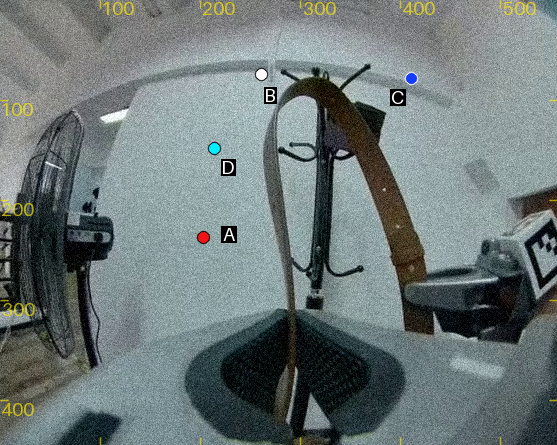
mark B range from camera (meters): 0.92
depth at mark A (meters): 0.79
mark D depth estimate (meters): 0.86
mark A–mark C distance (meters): 1.65
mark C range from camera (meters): 0.85
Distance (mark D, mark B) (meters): 0.57
